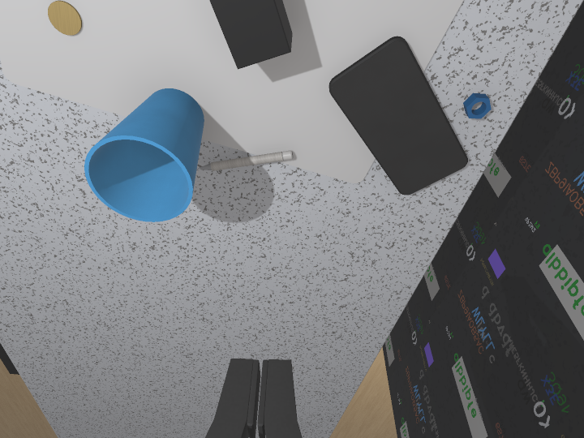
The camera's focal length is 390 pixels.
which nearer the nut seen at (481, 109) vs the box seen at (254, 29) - the box
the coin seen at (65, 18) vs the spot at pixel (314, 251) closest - the coin seen at (65, 18)
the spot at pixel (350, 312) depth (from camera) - 0.57 meters
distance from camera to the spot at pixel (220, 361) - 0.67 meters
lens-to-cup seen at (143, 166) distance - 0.35 meters
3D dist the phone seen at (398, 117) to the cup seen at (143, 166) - 0.23 meters
